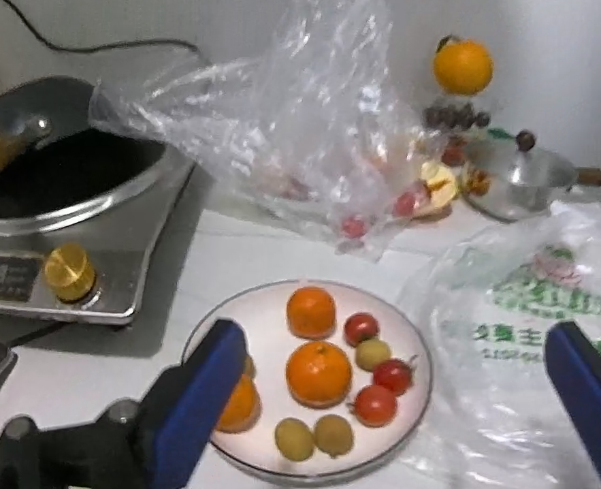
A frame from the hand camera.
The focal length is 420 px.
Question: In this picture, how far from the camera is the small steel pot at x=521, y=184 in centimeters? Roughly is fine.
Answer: 45

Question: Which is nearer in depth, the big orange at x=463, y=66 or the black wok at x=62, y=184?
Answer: black wok

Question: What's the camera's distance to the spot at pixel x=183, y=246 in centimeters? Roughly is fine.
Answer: 46

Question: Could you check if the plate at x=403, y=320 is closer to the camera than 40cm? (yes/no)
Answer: yes

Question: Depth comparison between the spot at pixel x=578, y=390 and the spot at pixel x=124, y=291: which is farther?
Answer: spot at pixel x=124, y=291

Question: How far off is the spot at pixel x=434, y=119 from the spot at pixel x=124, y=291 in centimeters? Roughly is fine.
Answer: 53

